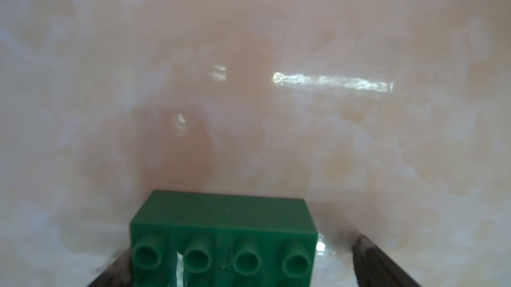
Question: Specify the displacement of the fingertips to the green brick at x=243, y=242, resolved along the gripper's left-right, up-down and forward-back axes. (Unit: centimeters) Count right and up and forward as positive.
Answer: -0.2, 2.4, -1.3

